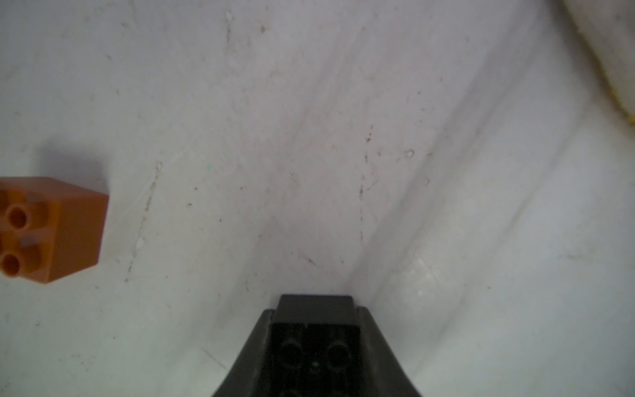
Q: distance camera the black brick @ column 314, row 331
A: Around 3.1 in.
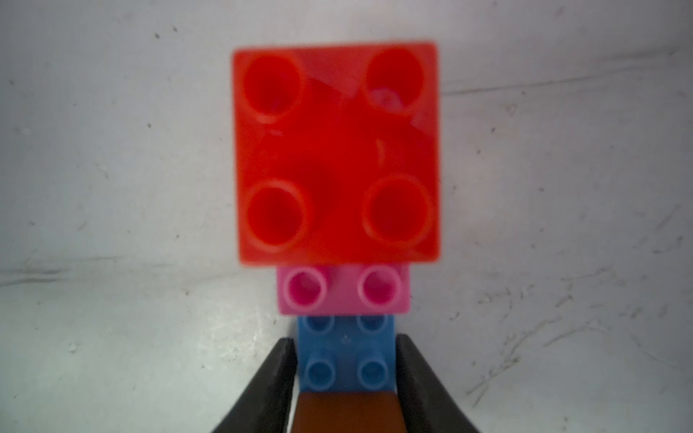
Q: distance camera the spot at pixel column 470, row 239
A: Around 3.8 in.
